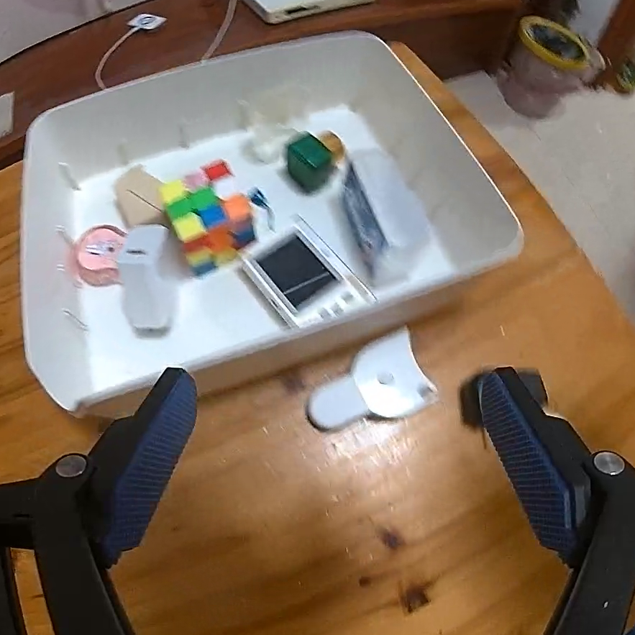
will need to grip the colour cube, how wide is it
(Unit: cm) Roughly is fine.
Roughly 6 centimeters.
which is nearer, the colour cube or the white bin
The colour cube.
